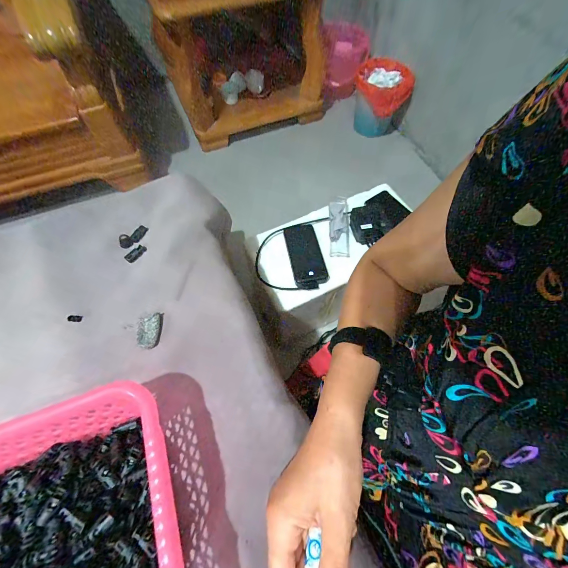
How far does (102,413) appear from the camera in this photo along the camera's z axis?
0.266 metres

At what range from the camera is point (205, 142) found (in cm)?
143.8

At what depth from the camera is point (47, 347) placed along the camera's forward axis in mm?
348

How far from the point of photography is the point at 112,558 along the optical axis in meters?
0.219

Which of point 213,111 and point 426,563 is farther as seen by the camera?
point 213,111

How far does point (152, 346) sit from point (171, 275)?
0.097 metres

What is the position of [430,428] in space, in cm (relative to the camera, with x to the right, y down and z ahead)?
(15.1, 14.9, 28.9)

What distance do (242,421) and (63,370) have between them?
0.227m

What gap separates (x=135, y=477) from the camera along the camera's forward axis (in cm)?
25.5

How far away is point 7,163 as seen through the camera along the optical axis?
966 millimetres

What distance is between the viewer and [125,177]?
45.10 inches

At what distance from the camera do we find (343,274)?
2.126 ft

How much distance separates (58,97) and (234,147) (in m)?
0.765

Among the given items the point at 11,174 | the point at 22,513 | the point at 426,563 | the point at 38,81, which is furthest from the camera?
the point at 11,174

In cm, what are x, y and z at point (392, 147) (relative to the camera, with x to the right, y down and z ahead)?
(56.8, -71.6, 145.2)

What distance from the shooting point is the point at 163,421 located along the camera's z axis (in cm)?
31.0

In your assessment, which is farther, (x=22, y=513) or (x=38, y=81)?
(x=38, y=81)

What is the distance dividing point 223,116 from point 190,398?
4.368 feet

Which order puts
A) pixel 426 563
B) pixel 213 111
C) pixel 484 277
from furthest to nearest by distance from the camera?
pixel 213 111 > pixel 426 563 > pixel 484 277

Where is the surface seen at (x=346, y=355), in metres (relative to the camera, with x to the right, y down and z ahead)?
(0.062, 0.072, 0.280)

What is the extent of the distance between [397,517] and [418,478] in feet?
0.306

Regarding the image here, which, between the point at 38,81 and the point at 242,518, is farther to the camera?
the point at 38,81

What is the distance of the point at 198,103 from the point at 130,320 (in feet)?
4.035
